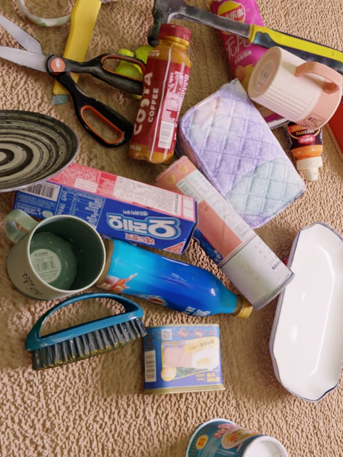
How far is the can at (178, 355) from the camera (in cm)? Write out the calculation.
Opposite edges: (143, 359), (221, 359)
Physical span across the line of sight ≈ 9.8 cm
Span in pixels = 221 − 143 = 78 px
Focal length ≈ 580 px
Depth = focal length × physical span ÷ span in pixels = 580 × 9.8 ÷ 78 = 72.9 cm
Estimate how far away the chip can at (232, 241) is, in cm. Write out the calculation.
Opposite edges: (164, 170), (278, 295)
Physical span across the line of sight ≈ 22.2 cm
Span in pixels = √((278 − 164)² + (295 − 170)²) = 169 px
Depth = focal length × physical span ÷ span in pixels = 580 × 22.2 ÷ 169 = 76.2 cm
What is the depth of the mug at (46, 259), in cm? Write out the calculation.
Opposite edges: (7, 255), (105, 255)
Physical span across the line of sight ≈ 10.8 cm
Span in pixels = 105 − 7 = 98 px
Depth = focal length × physical span ÷ span in pixels = 580 × 10.8 ÷ 98 = 63.9 cm
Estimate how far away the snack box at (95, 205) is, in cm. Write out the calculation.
Opposite edges: (16, 192), (190, 237)
Physical span across the line of sight ≈ 21.3 cm
Span in pixels = √((190 − 16)² + (237 − 192)²) = 180 px
Depth = focal length × physical span ÷ span in pixels = 580 × 21.3 ÷ 180 = 68.6 cm
